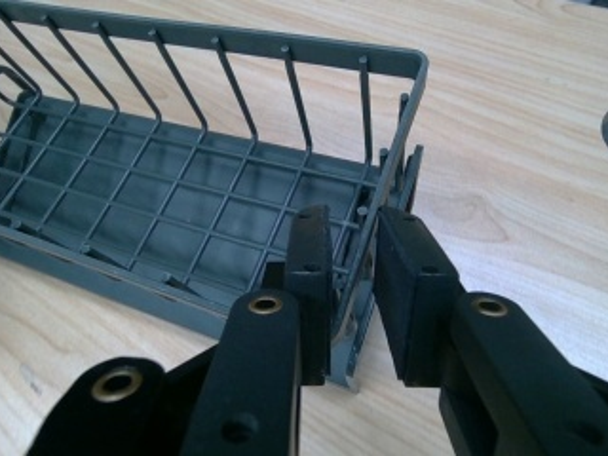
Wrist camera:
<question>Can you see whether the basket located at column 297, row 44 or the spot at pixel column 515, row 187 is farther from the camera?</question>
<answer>Ranking the basket located at column 297, row 44 and the spot at pixel column 515, row 187 by depth, the farther comes out as the spot at pixel column 515, row 187.</answer>
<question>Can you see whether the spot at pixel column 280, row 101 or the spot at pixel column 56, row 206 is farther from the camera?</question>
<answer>Ranking the spot at pixel column 280, row 101 and the spot at pixel column 56, row 206 by depth, the farther comes out as the spot at pixel column 280, row 101.</answer>
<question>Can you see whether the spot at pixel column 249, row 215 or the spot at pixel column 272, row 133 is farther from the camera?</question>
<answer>Ranking the spot at pixel column 249, row 215 and the spot at pixel column 272, row 133 by depth, the farther comes out as the spot at pixel column 272, row 133.</answer>
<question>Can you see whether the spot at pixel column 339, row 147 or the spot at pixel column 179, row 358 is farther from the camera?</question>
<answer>Ranking the spot at pixel column 339, row 147 and the spot at pixel column 179, row 358 by depth, the farther comes out as the spot at pixel column 339, row 147.</answer>
